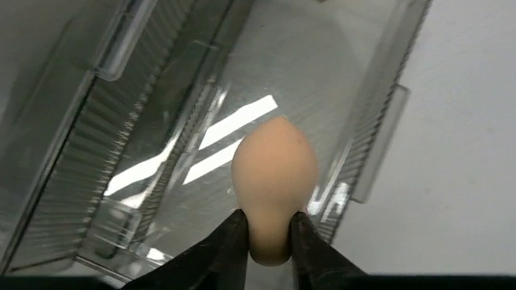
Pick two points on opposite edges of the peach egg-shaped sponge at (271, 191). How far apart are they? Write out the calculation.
Actual size ≈ 3.1 cm
Edges: (238, 201), (317, 179)
Apparent size = √((317 - 238)² + (201 - 179)²) = 82 px
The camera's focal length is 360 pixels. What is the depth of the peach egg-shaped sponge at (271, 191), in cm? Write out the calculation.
Depth = focal length × actual size / apparent size = 360 × 3.1 / 82 = 13.6 cm
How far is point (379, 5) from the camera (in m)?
0.306
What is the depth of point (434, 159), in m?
0.296
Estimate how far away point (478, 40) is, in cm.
30.8
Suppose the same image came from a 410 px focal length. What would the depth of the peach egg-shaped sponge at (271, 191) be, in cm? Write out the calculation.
Depth = focal length × actual size / apparent size = 410 × 3.1 / 82 = 15.5 cm
